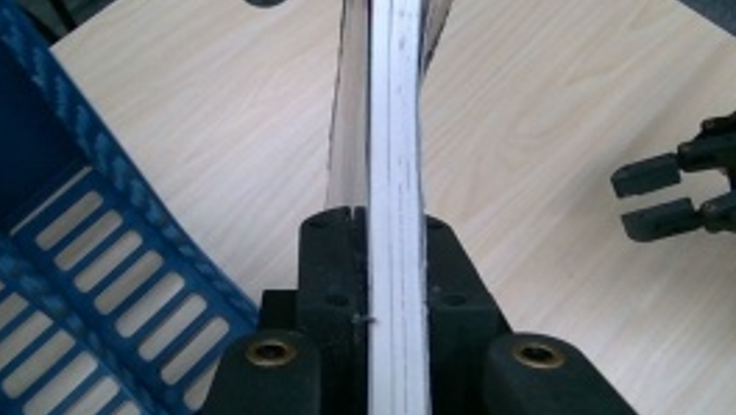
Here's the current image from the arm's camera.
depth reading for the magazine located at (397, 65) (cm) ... 8.4
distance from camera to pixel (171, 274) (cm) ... 43.6
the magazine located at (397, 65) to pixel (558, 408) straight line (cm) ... 4.8
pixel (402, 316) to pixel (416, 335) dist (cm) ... 0.3
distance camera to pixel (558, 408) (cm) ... 6.5
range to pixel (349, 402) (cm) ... 8.1
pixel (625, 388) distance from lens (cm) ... 42.4
